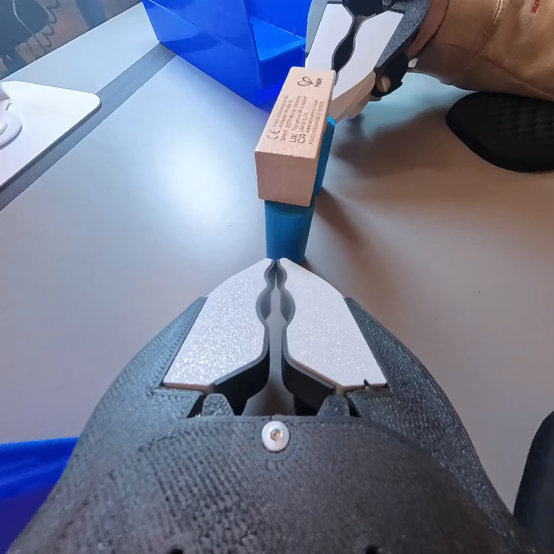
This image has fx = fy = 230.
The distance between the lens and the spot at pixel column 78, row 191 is 22.1 cm.
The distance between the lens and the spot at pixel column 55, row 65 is 34.2 cm.
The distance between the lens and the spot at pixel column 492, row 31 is 21.7 cm.
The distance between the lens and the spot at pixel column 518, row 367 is 14.8 cm.
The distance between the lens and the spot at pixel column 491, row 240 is 19.6 cm.
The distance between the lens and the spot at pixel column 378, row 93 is 21.7 cm.
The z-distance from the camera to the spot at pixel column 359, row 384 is 6.4 cm.
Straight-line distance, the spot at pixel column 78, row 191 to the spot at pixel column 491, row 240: 37.4 cm.
